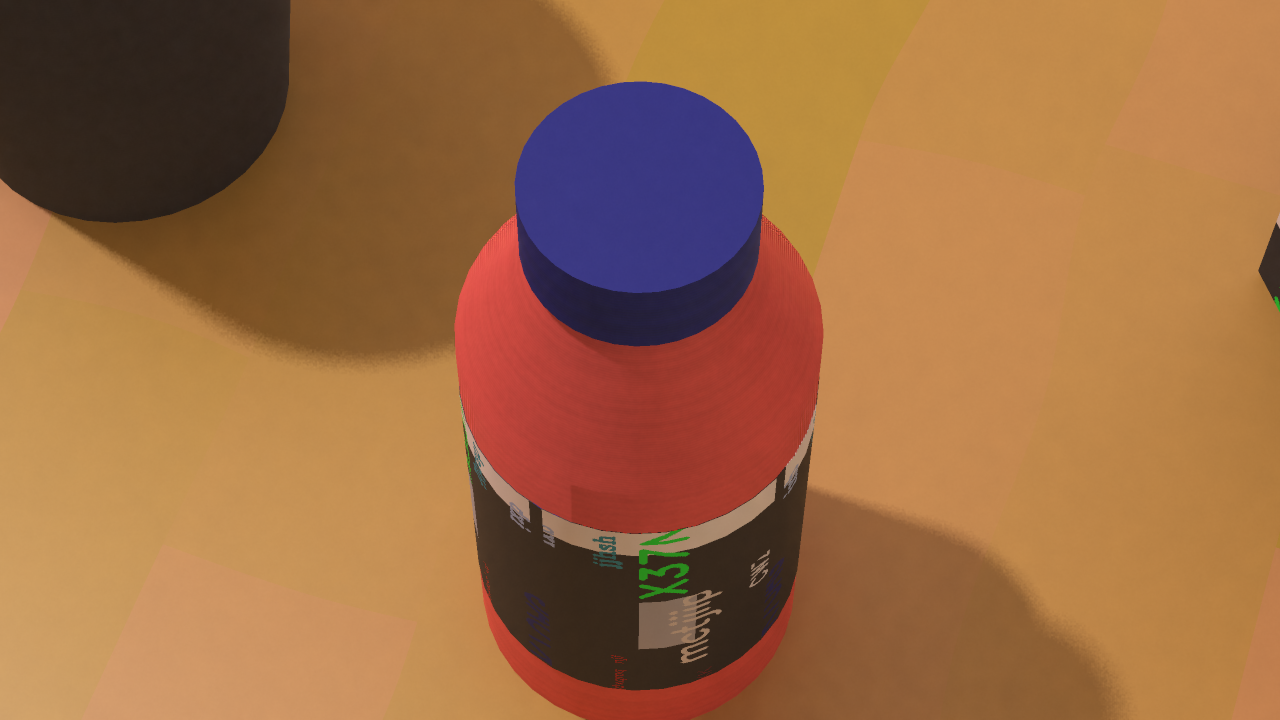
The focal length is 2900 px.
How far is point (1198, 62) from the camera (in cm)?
49.7
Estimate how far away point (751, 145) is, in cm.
35.1
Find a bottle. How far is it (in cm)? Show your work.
Pixel: (638, 409)
Edge pixels: (460, 400), (816, 400)
Size in pixels = 816 - 460 = 356 px
Real size ≈ 4.6 cm
Depth = focal length * real size / size in pixels = 2900 * 4.6 / 356 = 37.5 cm
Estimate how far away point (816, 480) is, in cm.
45.9
